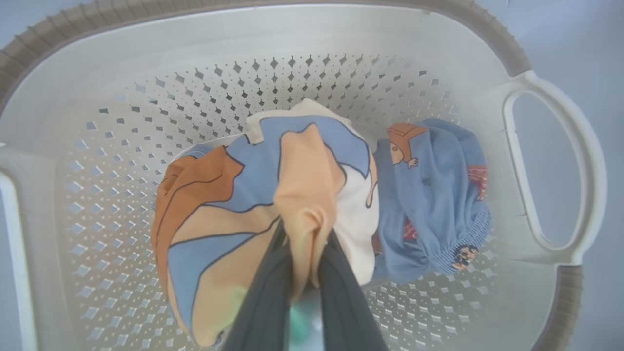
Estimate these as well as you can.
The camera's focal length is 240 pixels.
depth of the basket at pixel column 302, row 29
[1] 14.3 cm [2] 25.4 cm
[1] 14.3 cm
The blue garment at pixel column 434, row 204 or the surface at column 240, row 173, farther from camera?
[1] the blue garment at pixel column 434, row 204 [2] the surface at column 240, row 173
[1] the blue garment at pixel column 434, row 204
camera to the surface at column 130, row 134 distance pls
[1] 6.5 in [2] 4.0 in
[1] 6.5 in
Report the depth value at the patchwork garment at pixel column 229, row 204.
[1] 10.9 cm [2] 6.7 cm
[1] 10.9 cm
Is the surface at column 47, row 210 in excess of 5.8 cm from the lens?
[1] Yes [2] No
[1] Yes
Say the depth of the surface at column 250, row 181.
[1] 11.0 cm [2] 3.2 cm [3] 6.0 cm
[1] 11.0 cm
